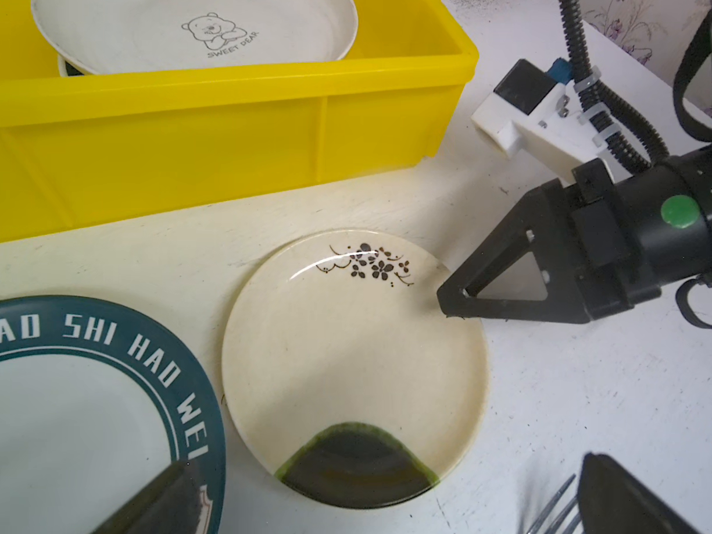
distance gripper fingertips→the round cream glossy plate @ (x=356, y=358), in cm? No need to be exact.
approximately 14 cm
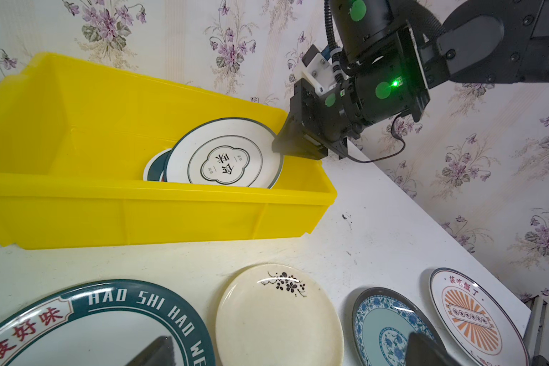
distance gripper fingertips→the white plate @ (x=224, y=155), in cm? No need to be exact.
approximately 31 cm
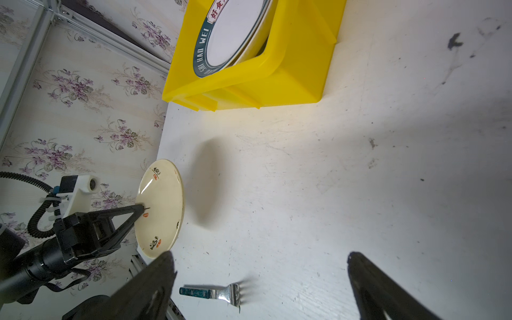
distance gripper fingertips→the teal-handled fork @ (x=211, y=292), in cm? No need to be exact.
approximately 24 cm
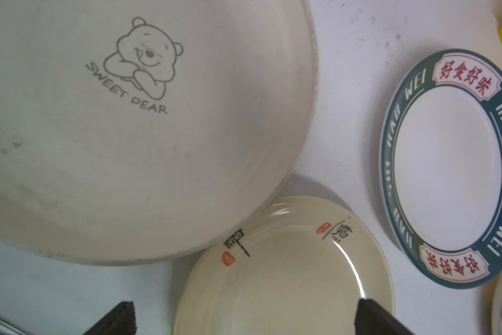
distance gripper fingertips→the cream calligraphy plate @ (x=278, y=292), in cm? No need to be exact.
approximately 7 cm
